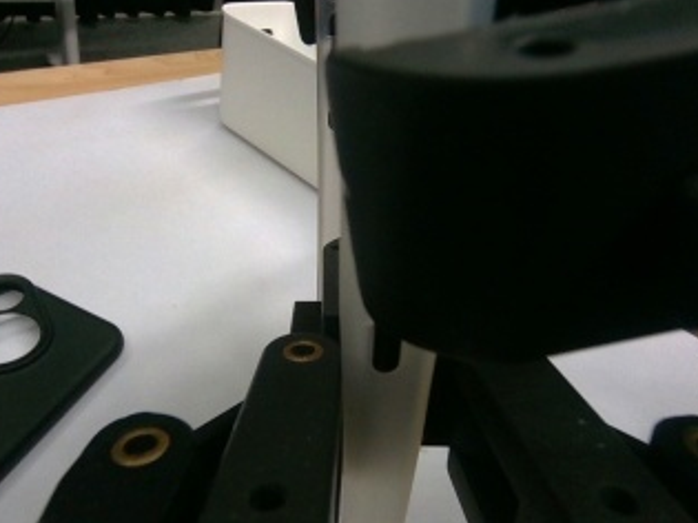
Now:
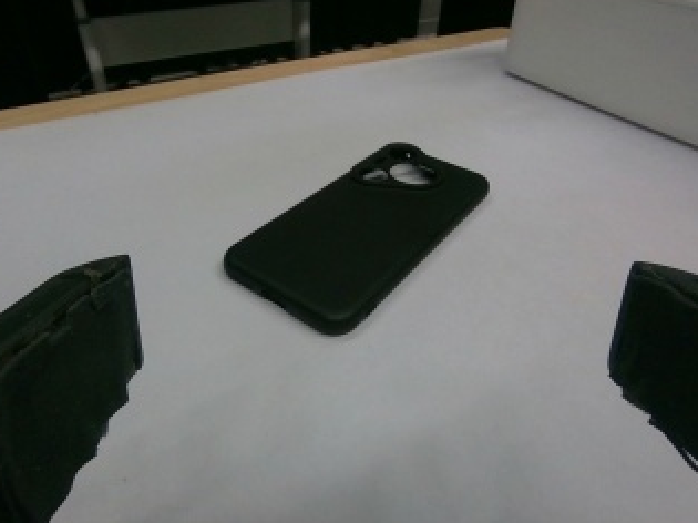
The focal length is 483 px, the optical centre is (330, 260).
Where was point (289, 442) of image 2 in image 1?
out of view
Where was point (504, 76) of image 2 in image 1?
[219, 128]
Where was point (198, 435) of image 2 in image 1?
out of view
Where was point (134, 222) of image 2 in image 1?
out of view
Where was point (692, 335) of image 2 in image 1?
on the gripper
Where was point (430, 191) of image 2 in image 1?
[21, 373]
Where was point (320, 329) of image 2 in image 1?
out of view
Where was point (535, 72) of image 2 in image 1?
[248, 131]
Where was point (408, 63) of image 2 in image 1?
[103, 102]
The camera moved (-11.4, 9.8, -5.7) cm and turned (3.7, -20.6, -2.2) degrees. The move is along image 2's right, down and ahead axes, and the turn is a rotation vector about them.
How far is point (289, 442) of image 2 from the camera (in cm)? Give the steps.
Same point in image 1: out of view, so can't triangulate
Depth by eye ~ 17.2 cm
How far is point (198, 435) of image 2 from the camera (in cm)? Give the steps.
Same point in image 1: out of view, so can't triangulate
Depth by eye ~ 17.2 cm
